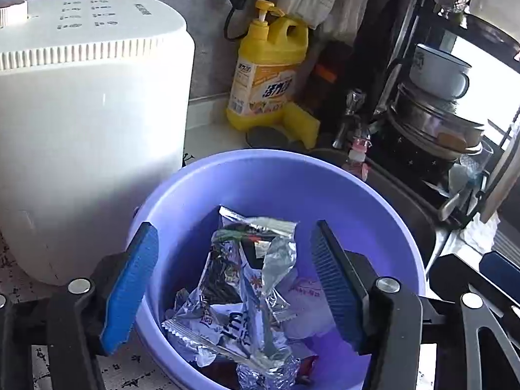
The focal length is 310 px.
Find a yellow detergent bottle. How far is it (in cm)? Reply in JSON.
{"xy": [272, 50], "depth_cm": 49.0}
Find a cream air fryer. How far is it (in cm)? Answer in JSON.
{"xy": [71, 90], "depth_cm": 15.8}
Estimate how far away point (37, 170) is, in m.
0.176
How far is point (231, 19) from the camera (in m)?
0.477
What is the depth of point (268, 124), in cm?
59.3
